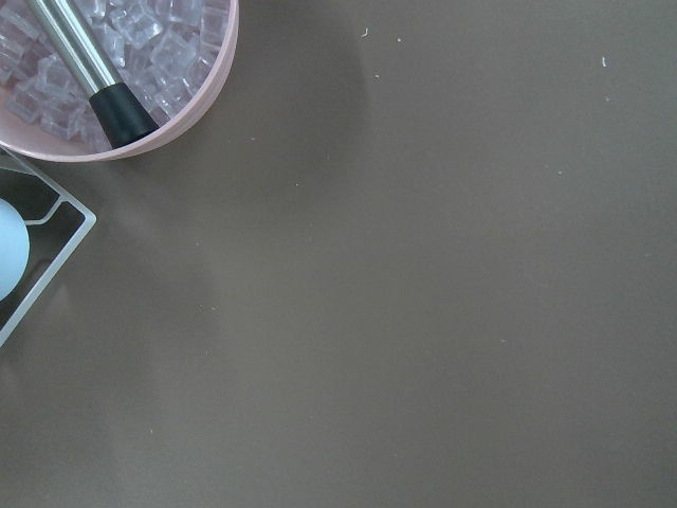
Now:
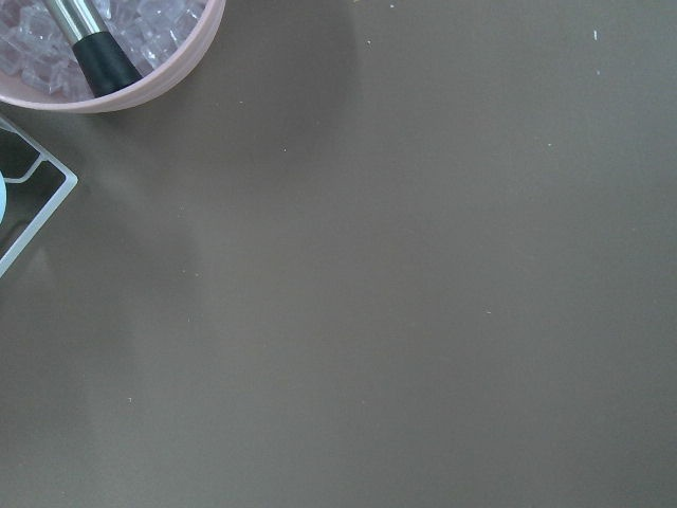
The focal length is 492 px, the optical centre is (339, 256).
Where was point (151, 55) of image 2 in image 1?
[165, 103]
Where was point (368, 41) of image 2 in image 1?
[376, 75]
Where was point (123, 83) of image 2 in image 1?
[139, 132]
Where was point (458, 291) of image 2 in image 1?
[471, 320]
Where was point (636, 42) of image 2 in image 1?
[645, 68]
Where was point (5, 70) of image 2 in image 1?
[25, 118]
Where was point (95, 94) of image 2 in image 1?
[112, 144]
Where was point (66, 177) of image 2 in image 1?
[85, 217]
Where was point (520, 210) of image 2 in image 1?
[532, 238]
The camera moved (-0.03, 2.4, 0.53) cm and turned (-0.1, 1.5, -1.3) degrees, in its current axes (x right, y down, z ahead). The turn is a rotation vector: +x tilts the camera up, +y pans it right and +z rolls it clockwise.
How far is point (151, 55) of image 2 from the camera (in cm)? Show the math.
Match in image 1: (165, 103)
Lens distortion: small
With the camera's turn undone = (165, 103) rotated by (0.1, -1.5, 1.3) degrees = (154, 96)
Disparity in y = 96 - 55 = 41 px
Pixels from centre = 96 - 256 = -160 px
Depth = (focal length * move down - pixels from centre * move ahead) / disparity = (492 * 2.4 - (-160) * 0.53) / 41 = (1180.8 - (-84.8)) / 41 = 1265.6 / 41 = 30.9 cm
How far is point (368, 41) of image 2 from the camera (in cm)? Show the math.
Match in image 1: (376, 75)
Lens distortion: small
With the camera's turn undone = (376, 75) rotated by (0.1, -1.5, 1.3) degrees = (367, 75)
Disparity in y = 75 - 41 = 34 px
Pixels from centre = 75 - 256 = -181 px
Depth = (focal length * move down - pixels from centre * move ahead) / disparity = (492 * 2.4 - (-181) * 0.53) / 34 = (1180.8 - (-95.93)) / 34 = 1276.73 / 34 = 37.6 cm
